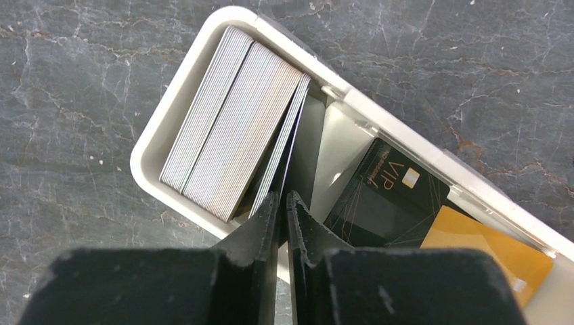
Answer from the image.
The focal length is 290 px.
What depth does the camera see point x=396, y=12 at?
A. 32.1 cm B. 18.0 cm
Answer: B.
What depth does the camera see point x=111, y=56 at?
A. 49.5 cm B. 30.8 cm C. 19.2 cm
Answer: C.
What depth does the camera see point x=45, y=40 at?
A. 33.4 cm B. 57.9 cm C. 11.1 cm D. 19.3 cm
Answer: D.
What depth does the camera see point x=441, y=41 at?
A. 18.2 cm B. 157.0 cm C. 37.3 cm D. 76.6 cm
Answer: A.
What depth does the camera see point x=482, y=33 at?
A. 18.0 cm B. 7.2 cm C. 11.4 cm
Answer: A.
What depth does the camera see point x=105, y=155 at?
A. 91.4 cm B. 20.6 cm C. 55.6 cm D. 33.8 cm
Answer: B.
